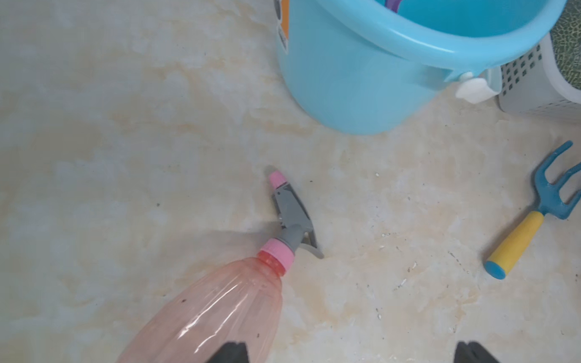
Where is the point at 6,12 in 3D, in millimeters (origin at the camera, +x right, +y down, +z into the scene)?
(-245, -140, 303)

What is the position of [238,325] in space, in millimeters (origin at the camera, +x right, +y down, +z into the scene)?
(-35, 97, 213)

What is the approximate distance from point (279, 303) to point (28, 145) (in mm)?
245

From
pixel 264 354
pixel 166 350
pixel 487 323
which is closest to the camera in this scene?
pixel 166 350

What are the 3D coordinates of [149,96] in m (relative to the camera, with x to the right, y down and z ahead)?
(-0.129, -0.075, 0.300)

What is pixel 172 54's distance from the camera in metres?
0.310

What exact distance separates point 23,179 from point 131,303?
129mm

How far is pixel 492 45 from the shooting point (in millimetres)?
135

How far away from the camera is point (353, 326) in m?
0.272

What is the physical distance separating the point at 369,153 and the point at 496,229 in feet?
0.596

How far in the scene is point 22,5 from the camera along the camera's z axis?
306 millimetres

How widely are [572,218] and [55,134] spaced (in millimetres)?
586

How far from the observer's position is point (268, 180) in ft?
0.963

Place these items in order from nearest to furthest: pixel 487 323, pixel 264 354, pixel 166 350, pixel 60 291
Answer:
pixel 166 350 < pixel 264 354 < pixel 60 291 < pixel 487 323

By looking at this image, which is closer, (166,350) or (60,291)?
(166,350)

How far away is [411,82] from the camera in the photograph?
0.178m

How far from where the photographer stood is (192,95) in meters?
0.304

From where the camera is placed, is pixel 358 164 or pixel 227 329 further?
pixel 358 164

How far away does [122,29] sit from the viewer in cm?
31.0

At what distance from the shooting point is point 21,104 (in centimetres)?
28.8

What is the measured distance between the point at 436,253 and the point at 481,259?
6.1cm

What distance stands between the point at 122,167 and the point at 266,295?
0.559 feet

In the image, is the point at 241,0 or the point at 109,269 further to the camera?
the point at 241,0
